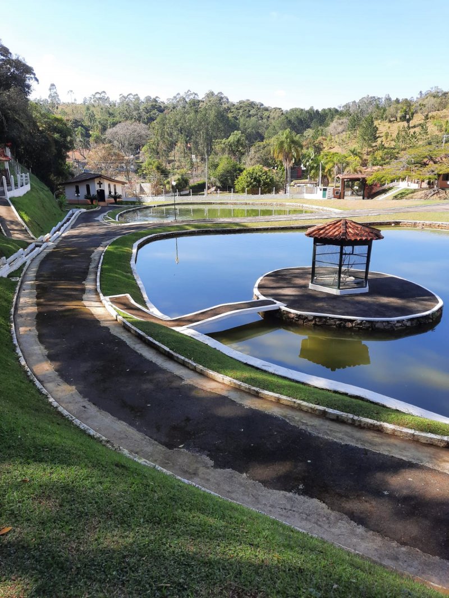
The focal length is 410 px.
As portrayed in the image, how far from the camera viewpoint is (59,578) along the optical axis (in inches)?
157

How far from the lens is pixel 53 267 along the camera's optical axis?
2331 cm

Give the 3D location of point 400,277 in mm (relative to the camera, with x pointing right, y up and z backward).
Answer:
(10365, 1273, -24438)

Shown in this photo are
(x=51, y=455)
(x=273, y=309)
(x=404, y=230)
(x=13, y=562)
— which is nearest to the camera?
(x=13, y=562)

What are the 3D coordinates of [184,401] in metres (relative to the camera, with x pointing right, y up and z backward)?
(-0.96, -2.50, -10.11)

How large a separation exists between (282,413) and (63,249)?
77.2 ft

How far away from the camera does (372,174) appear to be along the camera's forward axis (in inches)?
2837

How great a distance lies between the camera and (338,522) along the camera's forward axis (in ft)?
21.4

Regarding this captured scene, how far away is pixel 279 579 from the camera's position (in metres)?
4.34

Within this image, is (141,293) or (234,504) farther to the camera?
(141,293)

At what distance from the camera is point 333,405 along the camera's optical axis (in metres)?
9.78

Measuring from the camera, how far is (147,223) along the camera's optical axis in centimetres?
4459

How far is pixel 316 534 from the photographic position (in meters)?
6.20

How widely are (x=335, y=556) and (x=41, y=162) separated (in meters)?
62.7

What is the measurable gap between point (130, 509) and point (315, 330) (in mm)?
13749

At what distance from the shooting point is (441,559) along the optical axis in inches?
229

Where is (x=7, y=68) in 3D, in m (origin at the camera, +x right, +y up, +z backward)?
(-25.08, 26.71, -47.97)

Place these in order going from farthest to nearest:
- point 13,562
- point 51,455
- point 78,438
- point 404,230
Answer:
point 404,230 → point 78,438 → point 51,455 → point 13,562

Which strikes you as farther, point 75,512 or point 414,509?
point 414,509

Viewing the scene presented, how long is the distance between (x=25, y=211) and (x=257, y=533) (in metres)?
34.8

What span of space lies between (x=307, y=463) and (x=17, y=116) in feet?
147

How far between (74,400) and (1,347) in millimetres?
3666
